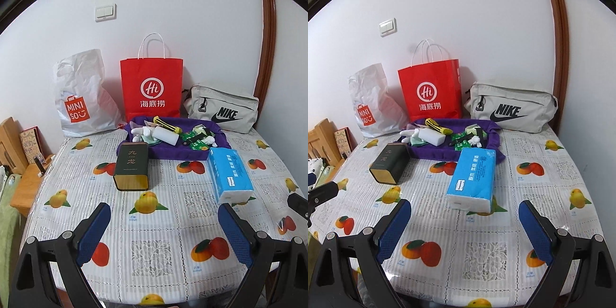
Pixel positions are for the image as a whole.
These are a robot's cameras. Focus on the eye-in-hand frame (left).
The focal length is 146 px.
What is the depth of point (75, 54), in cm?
27.6
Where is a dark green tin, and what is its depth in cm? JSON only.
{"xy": [132, 169], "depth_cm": 32.0}
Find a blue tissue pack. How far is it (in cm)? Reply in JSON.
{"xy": [230, 174], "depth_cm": 32.6}
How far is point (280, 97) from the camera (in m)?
0.517
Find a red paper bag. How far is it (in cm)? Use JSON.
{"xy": [151, 87], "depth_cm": 48.7}
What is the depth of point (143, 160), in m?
0.346
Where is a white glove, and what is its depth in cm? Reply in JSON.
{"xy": [140, 133], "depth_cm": 46.1}
